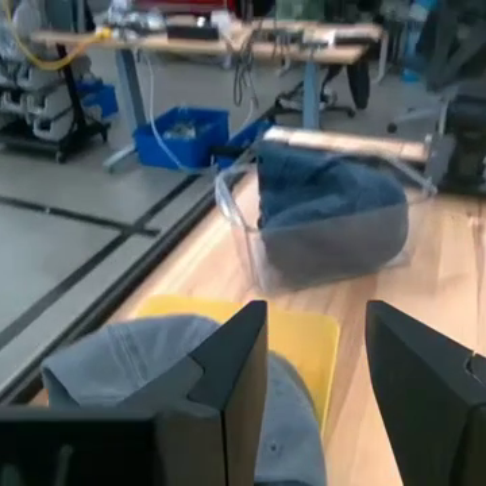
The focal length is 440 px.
Q: Work out how the tool tip must move in its own frame to touch the hat located at 134,371. Round it.
A: left: 0.10 meters, then down: 0.11 meters, then forward: 0.13 meters
